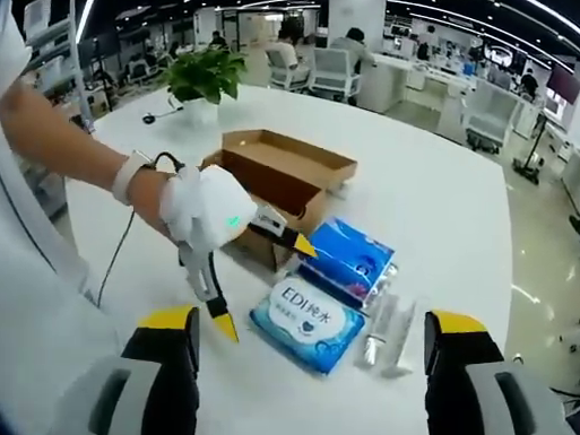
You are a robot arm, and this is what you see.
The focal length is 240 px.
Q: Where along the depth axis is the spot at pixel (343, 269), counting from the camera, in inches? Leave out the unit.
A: 13.8
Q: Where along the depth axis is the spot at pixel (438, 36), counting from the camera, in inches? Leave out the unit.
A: 124.1
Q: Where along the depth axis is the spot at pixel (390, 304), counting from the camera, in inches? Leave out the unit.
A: 13.2
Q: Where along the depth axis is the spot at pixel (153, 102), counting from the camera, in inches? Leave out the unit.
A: 50.9
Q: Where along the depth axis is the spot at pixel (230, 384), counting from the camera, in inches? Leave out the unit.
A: 11.0
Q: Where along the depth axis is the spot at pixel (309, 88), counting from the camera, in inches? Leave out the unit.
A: 102.0
